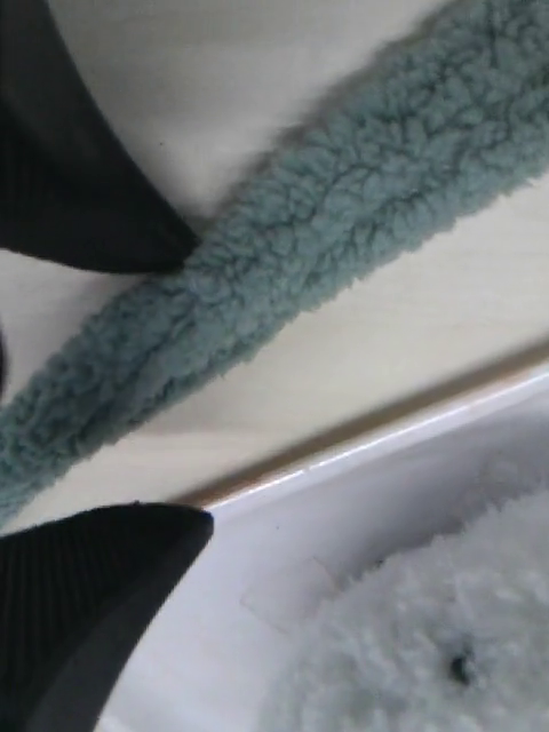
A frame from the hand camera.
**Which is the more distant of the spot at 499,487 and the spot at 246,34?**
the spot at 499,487

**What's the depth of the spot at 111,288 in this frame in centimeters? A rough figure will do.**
around 13 cm

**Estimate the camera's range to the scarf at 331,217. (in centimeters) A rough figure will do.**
around 11 cm

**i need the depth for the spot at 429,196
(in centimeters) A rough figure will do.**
around 11 cm

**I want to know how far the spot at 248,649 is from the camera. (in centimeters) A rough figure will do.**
around 19 cm

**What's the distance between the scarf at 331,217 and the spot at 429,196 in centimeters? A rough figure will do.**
around 2 cm

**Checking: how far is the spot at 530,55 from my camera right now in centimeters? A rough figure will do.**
around 10 cm

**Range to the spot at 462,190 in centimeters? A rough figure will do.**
around 11 cm

